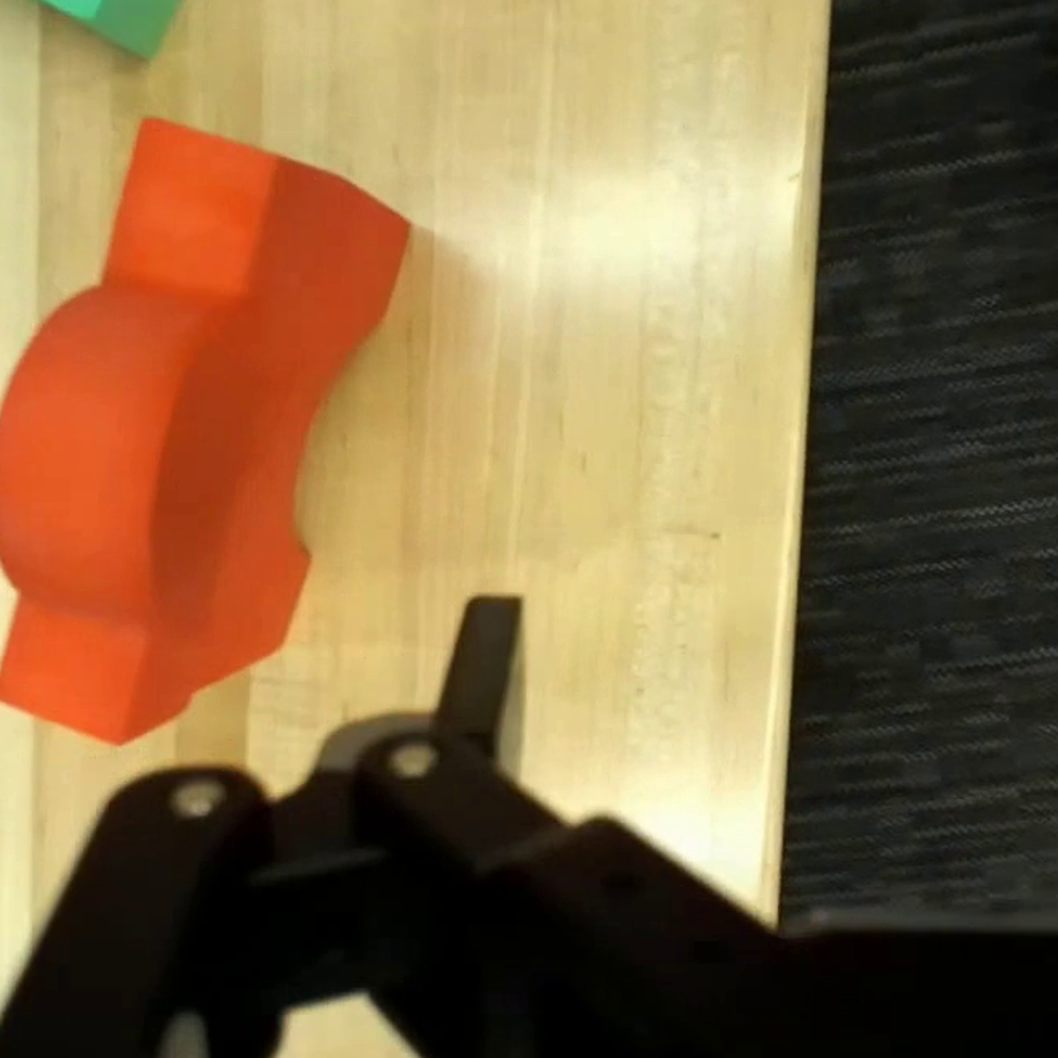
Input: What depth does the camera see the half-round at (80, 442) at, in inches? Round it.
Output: About 11 in.
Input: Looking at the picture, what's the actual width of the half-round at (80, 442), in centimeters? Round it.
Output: That'd be about 8 cm.
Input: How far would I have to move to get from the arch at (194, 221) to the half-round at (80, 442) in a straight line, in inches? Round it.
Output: 2 in or so.
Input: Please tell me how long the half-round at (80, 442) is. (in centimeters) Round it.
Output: Maybe 15 cm.
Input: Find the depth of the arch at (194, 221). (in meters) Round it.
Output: 0.28 m or so.
